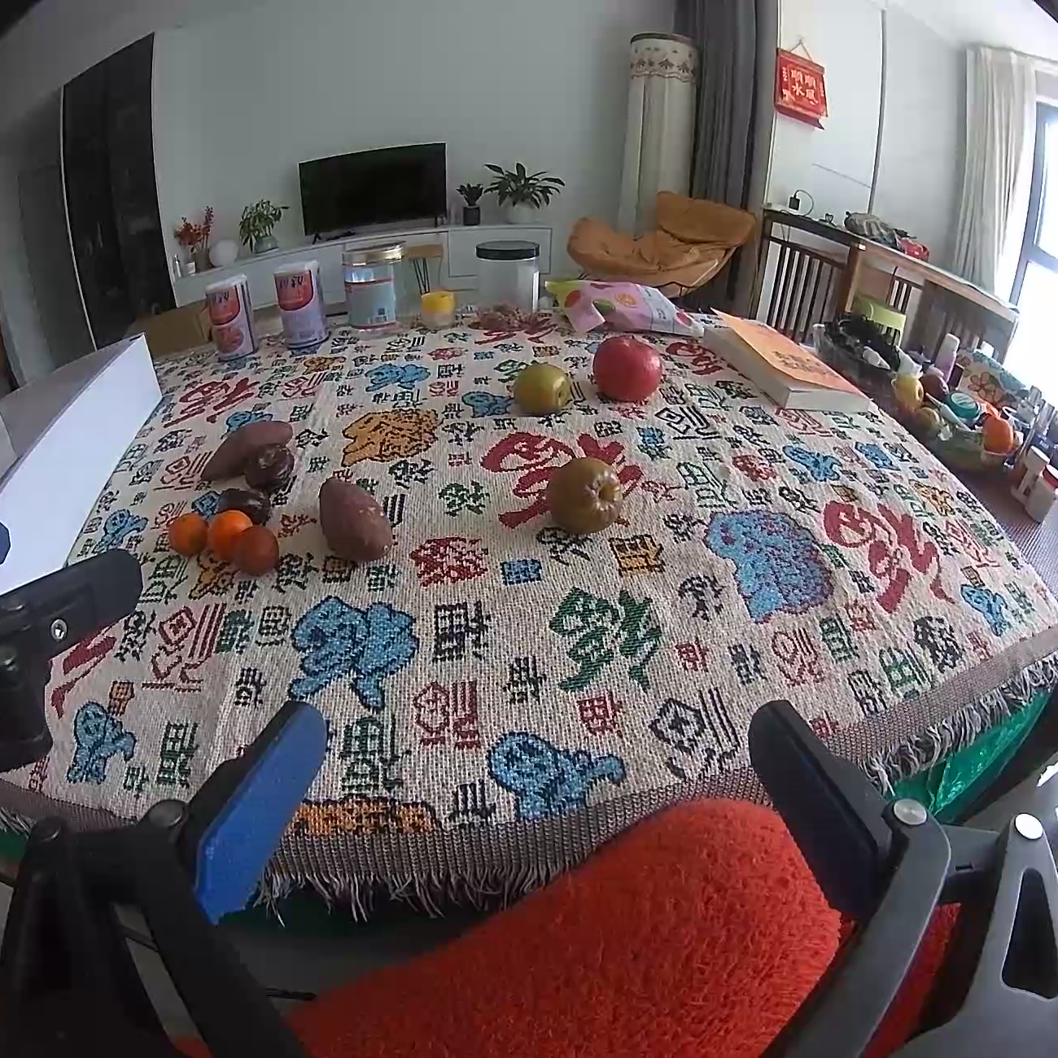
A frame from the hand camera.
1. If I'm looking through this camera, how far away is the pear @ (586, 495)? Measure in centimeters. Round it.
30
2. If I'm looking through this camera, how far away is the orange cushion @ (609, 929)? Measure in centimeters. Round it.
13
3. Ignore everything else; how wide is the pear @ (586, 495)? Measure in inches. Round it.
2
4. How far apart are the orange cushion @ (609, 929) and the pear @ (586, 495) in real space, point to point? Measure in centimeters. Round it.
24
